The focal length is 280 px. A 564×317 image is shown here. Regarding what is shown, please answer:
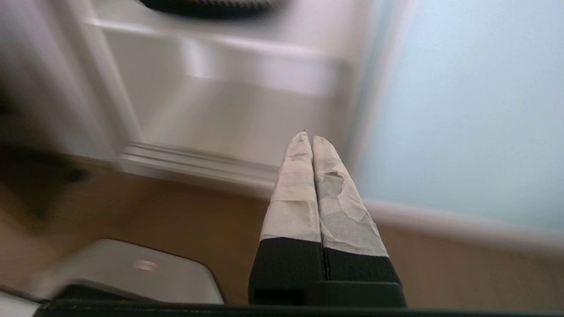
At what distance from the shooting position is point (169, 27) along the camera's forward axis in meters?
0.728

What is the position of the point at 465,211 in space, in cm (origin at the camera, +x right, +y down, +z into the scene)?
(53.7, 15.1, 84.3)

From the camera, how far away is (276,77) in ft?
4.055

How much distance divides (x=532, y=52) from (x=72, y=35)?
1.011 metres

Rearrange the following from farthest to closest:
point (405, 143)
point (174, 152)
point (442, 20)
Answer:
point (174, 152)
point (405, 143)
point (442, 20)

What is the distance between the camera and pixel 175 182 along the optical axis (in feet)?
3.347

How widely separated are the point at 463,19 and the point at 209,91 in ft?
3.257

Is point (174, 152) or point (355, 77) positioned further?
point (174, 152)

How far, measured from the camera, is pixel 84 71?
2.534 ft

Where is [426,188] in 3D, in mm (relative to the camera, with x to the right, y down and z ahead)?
(404, 77, 809)

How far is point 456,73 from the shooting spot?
1.848ft

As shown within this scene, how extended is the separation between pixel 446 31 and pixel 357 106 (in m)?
0.227

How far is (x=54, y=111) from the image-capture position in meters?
0.830

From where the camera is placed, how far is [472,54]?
531 mm

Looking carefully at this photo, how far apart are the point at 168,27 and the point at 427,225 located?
941 millimetres

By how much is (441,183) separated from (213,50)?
0.982 meters

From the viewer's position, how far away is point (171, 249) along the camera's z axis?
2.844 ft

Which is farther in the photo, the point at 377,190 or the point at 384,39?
the point at 377,190

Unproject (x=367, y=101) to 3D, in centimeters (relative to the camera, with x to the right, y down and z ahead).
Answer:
(18.9, -13.5, 64.9)

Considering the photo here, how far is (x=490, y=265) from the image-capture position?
846mm

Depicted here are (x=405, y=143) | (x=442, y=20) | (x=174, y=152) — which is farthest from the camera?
(x=174, y=152)

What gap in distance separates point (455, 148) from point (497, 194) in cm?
21.7

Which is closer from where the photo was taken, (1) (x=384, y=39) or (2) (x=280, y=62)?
(1) (x=384, y=39)
